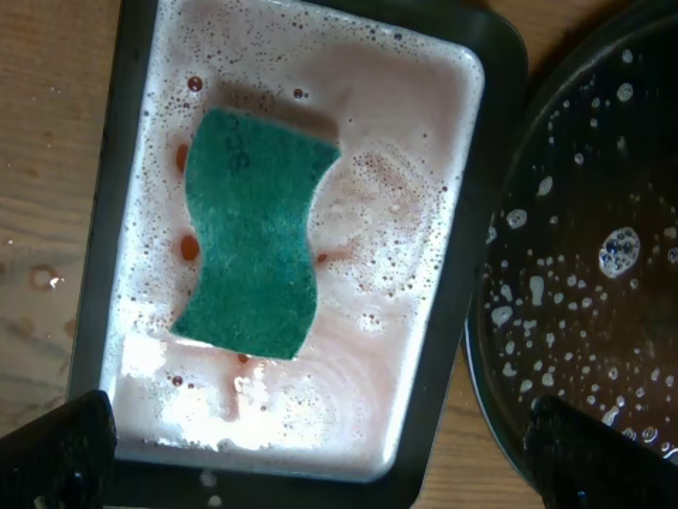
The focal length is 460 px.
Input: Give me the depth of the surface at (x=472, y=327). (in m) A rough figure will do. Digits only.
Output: 0.28
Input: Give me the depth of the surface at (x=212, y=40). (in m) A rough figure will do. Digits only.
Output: 0.22
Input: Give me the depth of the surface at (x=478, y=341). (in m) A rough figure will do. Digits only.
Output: 0.28
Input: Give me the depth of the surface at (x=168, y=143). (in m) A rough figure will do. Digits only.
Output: 0.23
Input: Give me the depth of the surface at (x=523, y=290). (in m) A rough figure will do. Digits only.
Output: 0.28
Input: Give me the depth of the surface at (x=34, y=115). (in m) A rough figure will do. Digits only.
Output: 0.22
